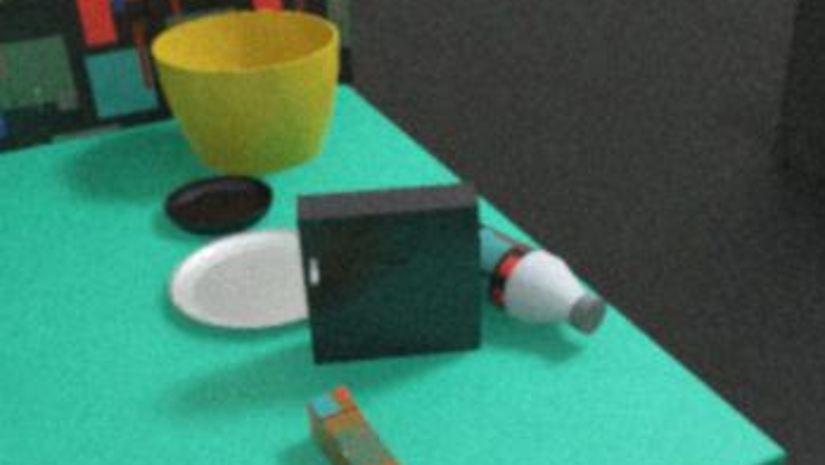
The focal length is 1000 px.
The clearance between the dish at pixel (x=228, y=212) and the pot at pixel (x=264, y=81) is 25 mm.
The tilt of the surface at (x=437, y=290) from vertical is 0 deg.
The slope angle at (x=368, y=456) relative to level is 0 deg.
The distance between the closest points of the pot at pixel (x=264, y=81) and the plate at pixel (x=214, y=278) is 132 mm.
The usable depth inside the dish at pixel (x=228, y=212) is 13 mm.
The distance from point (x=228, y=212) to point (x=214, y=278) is 121 mm.
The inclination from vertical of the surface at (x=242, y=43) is 8 deg.
